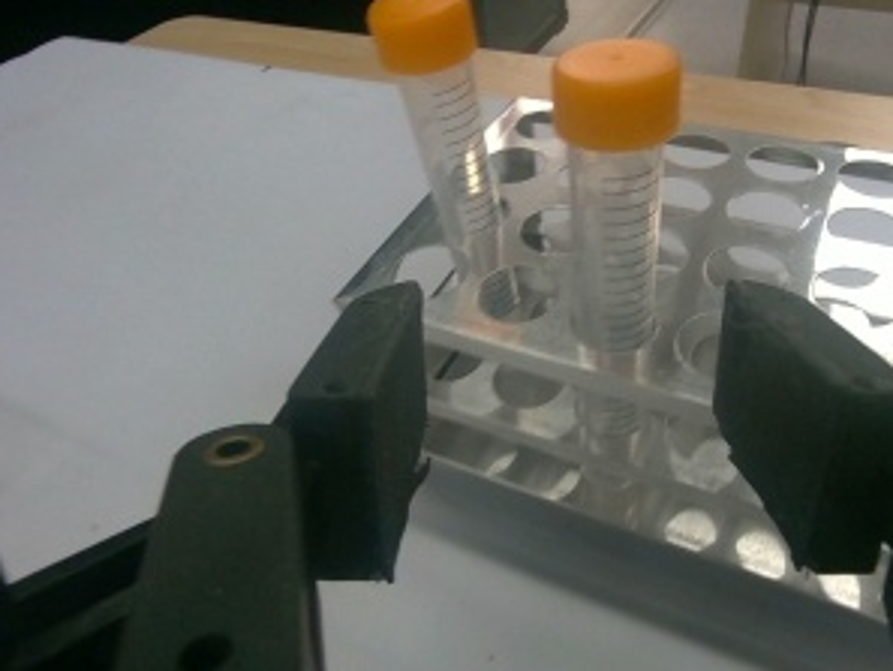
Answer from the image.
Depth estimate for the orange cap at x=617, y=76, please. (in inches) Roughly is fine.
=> 4 inches
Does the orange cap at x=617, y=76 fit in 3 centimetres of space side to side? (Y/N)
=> Y
